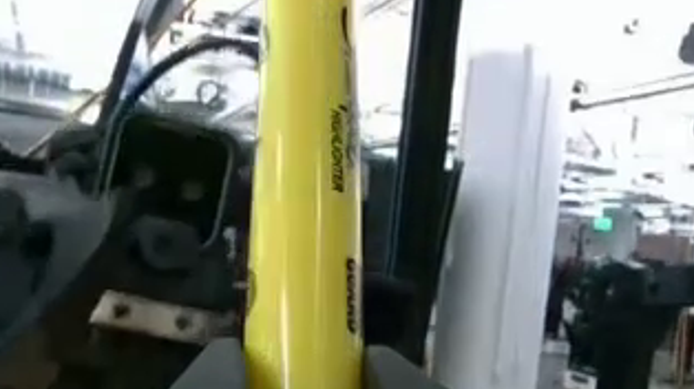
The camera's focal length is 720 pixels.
- What depth would a depth sensor at the camera report for the spot at (628, 45)?
- Approximately 4.90 metres
- Is the separation between the spot at (628, 374) and the camera under 1.3 metres? Return a boolean.
- True
- Compute the norm of the vector from the spot at (628, 45) to the spot at (82, 43).
- Approximately 3.50 metres
- From the camera's point of view, is the spot at (520, 354) more than 2.3 metres away? Return a boolean.
- True
- Straight-line distance, the spot at (38, 310) to the spot at (127, 308)?
- Approximately 0.05 metres
- What is the distance between the camera and the spot at (82, 43)?
- Approximately 4.58 metres
- Does the spot at (127, 308) lie farther from the camera than the spot at (589, 219)? Return a boolean.
- False
- How far off is the spot at (38, 310) from whoever took this picture?
- Approximately 0.16 metres
